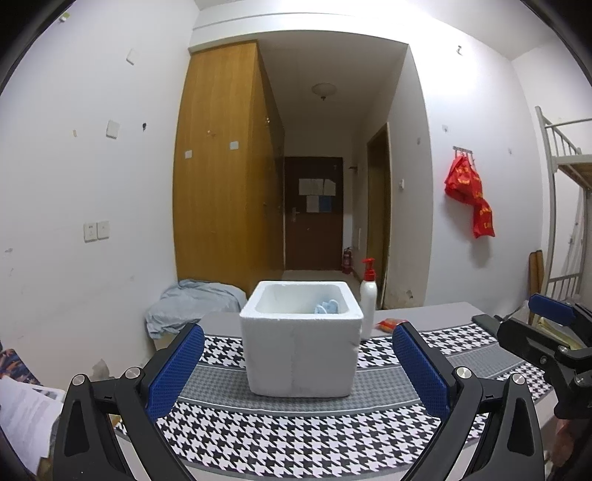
What's the camera's distance to the white foam box at pixel (300, 348) (inches)?
Answer: 12.3
What's the depth to the spot at (115, 281) (inches)?
Answer: 35.5
The white foam box at pixel (300, 348) is how far from the worktop at pixel (296, 437) (inches)?
Answer: 5.5
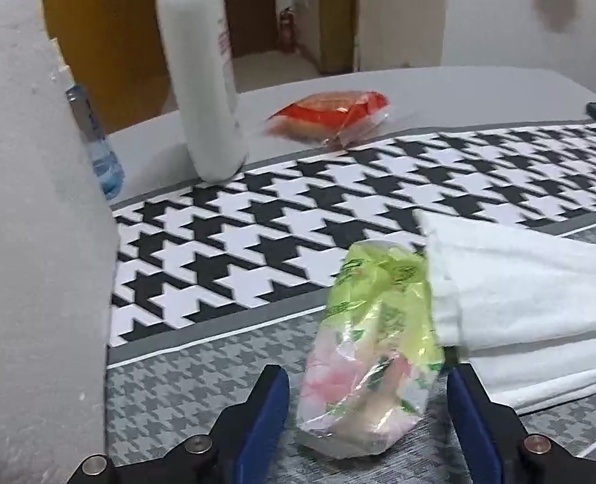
What's the camera's distance to the soft tissue pack at pixel (373, 356) (inches)?
Answer: 4.1
What's the depth to the spot at (93, 280) (inches)?
Answer: 6.4
The spot at (112, 57) is how far from the folded towel at pixel (539, 314) (inches)?
Answer: 77.1
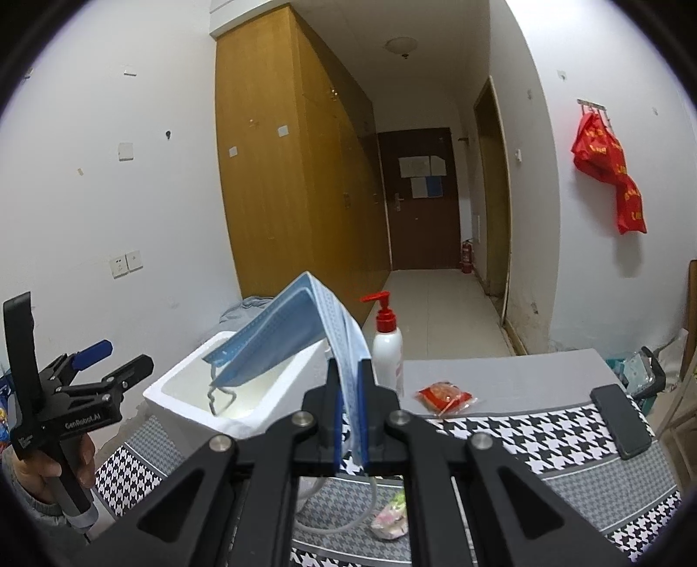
What's the camera's distance to the pump bottle at pixel (387, 345) (inches)?
Answer: 13.6
What's the depth to the red packet at pixel (444, 394) (inches)?
Answer: 15.1
The red packet at pixel (444, 394) is how far from the pump bottle at pixel (387, 345) (inches)?
Answer: 5.5
